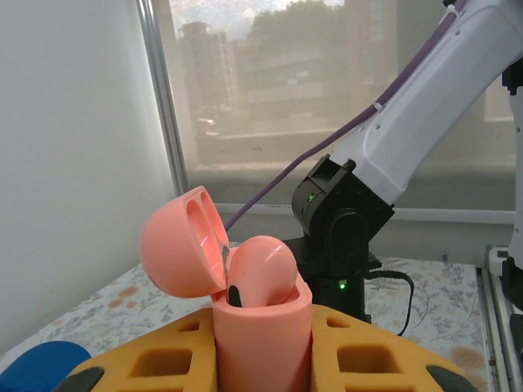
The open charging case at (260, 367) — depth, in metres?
approx. 0.067 m
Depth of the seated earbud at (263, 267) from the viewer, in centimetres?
approx. 7.4 cm
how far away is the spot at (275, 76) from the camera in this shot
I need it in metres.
approx. 0.828 m
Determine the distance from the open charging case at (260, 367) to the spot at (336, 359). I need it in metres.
approx. 0.015 m
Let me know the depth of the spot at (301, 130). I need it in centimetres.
approx. 84.9 cm
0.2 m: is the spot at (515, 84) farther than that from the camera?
yes
